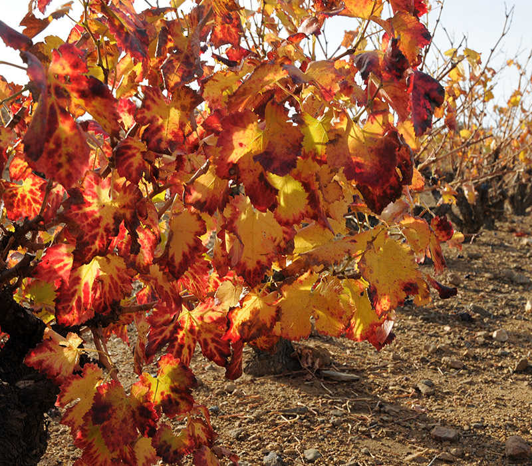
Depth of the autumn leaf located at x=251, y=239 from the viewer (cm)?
98.6 cm.
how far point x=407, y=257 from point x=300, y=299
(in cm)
16.1 cm.
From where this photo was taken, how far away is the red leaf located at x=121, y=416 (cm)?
110.2 cm.
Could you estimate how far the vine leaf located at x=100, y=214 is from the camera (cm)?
99.7 cm.
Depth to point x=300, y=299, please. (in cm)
108.4 cm.
